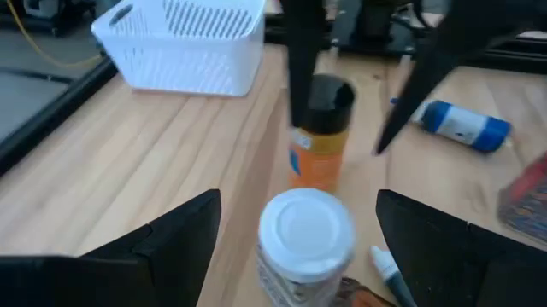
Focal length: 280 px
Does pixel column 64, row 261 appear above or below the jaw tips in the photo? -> below
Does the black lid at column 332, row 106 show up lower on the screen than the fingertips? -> no
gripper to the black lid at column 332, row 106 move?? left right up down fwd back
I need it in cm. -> 2.7 right, 2.4 up, 8.7 forward
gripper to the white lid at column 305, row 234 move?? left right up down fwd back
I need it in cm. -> 0.4 right, 2.3 down, 1.1 forward
